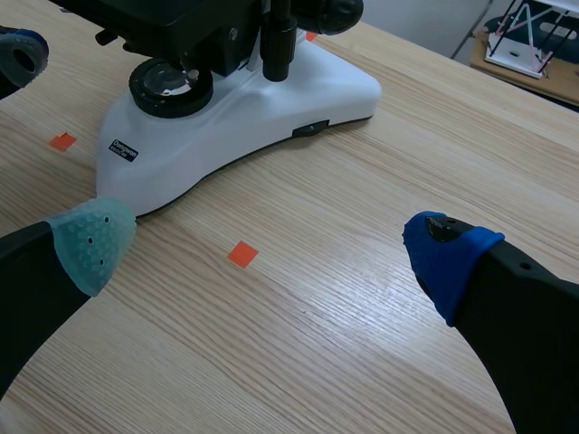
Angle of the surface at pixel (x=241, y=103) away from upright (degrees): 52
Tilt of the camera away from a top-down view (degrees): 30
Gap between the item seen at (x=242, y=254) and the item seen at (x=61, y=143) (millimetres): 195
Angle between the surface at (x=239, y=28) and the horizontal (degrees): 67
